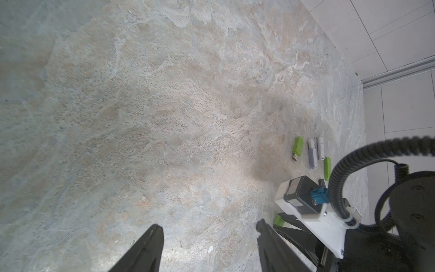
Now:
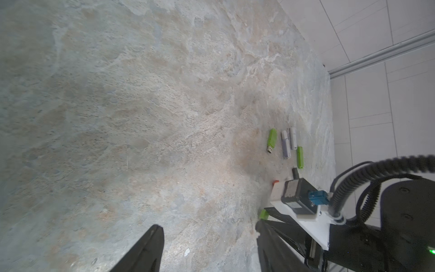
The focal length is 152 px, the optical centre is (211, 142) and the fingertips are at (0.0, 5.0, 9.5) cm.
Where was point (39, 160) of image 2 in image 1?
[98, 148]
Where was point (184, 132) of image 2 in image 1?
[214, 133]
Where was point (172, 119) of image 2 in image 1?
[203, 120]
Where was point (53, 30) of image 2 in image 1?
[115, 41]
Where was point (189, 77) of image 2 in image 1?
[220, 82]
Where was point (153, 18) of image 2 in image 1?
[192, 29]
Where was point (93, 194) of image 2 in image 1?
[135, 182]
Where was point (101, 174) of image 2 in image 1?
[142, 165]
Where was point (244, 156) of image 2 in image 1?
[269, 162]
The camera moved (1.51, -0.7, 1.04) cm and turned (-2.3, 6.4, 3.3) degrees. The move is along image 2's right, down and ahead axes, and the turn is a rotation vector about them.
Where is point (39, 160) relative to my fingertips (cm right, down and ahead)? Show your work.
Match in image 1: (98, 148)
Lens distortion: small
Corrected for the turn = (98, 148) rotated by (2.3, -6.4, -3.3) degrees = (70, 150)
Disparity in x = 70 - 39 = 31 px
Pixels from centre = 70 - 211 = -141 px
Depth = (focal length × move right - pixels from centre × move ahead) / disparity = (152 × 1.51 - (-141) × 1.04) / 31 = (229.52 - (-146.64)) / 31 = 376.16 / 31 = 12.1 cm
Right of the camera = (x - centre x) × depth / focal length = (39 - 211) × 12.1 / 152 = -13.7 cm
Down from the camera = (y - centre y) × depth / focal length = (160 - 142) × 12.1 / 152 = 1.4 cm
From the fingertips = (right, down, depth) - fingertips = (-13.7, 1.4, 12.1) - (0.0, 5.0, 9.5) = (-13.7, -3.6, 2.6) cm
Between the fingers? no
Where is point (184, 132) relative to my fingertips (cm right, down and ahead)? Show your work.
Match in image 1: (214, 133)
Lens distortion: small, but non-square pixels can throw off triangulation
Depth ≈ 20.6 cm
Right of the camera = (x - centre x) × depth / focal length = (184 - 211) × 20.6 / 152 = -3.7 cm
Down from the camera = (y - centre y) × depth / focal length = (132 - 142) × 20.6 / 152 = -1.4 cm
From the fingertips = (right, down, depth) - fingertips = (-3.7, -1.4, 20.6) - (0.0, 5.0, 9.5) = (-3.7, -6.4, 11.1) cm
Between the fingers? no
